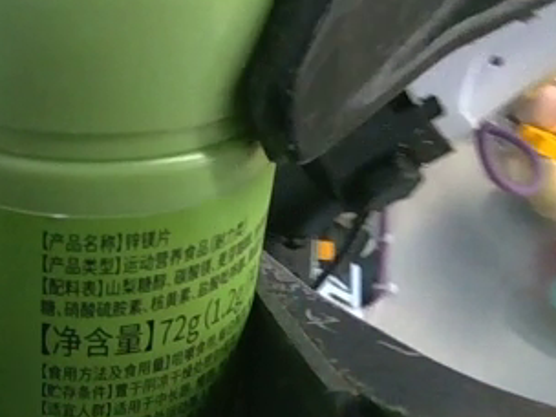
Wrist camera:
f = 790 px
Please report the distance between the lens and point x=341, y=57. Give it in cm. Approximately 8.1 centimetres
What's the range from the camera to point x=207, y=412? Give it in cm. Approximately 10.5 centimetres
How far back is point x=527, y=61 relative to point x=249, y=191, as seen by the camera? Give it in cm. Approximately 35.4 centimetres
